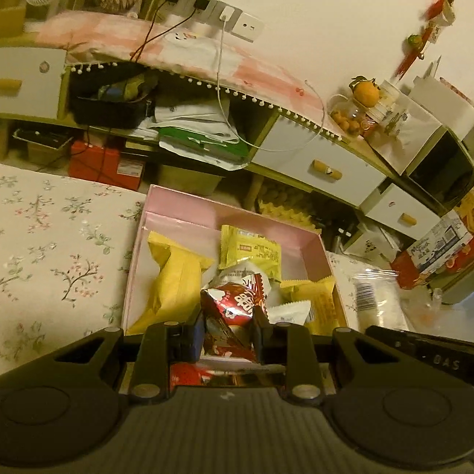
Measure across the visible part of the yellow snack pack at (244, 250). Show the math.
True size ≈ 7.9 cm
Opposite edges: (220, 246), (280, 258)
Size in pixels = sqrt((280 - 220)^2 + (258 - 246)^2) = 61 px
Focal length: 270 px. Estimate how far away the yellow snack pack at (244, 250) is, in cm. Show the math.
Depth = focal length * true size / size in pixels = 270 * 7.9 / 61 = 35.0 cm
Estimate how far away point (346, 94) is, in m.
0.831
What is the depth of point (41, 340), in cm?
19.1
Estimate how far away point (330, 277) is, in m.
0.343
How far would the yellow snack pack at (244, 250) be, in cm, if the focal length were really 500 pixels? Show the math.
Depth = focal length * true size / size in pixels = 500 * 7.9 / 61 = 64.8 cm
